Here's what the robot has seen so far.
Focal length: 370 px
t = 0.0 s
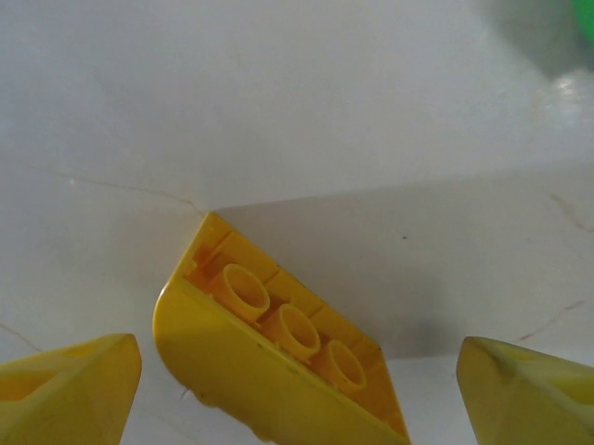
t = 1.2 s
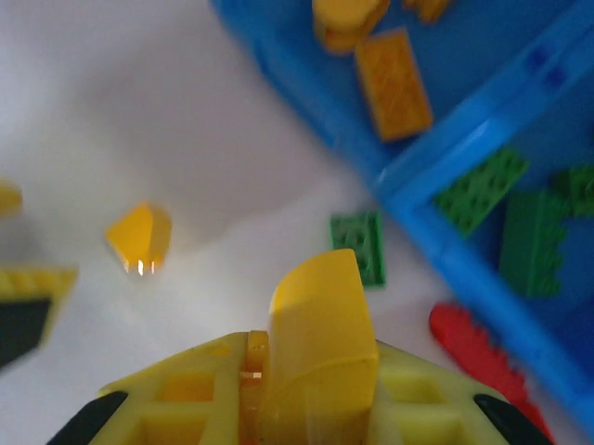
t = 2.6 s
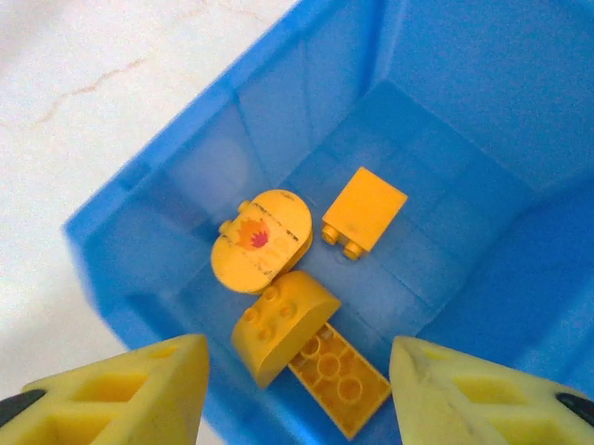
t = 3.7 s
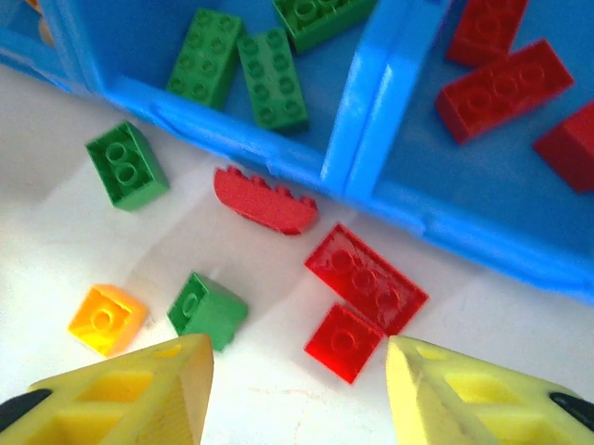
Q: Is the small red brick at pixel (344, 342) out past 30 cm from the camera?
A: nope
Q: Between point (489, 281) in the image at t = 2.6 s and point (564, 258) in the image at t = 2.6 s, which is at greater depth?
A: point (489, 281) in the image at t = 2.6 s
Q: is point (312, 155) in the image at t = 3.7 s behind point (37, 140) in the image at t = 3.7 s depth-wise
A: nope
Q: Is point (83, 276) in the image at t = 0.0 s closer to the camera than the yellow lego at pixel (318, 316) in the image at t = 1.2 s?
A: nope
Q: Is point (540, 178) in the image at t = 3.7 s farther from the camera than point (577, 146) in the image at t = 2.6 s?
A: yep
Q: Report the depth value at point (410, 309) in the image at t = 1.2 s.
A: 24.5 cm
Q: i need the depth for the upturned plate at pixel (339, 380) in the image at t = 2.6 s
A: 18.4 cm
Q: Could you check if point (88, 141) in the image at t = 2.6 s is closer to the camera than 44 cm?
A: yep
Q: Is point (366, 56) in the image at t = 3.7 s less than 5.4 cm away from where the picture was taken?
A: nope
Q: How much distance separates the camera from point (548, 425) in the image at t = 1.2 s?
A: 23.9 cm
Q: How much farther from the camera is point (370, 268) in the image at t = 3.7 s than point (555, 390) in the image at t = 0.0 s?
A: 13.7 cm
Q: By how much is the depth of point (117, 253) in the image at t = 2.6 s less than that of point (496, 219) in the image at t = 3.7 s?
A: 6.9 cm
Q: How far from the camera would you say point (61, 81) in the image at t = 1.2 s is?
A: 26.2 cm
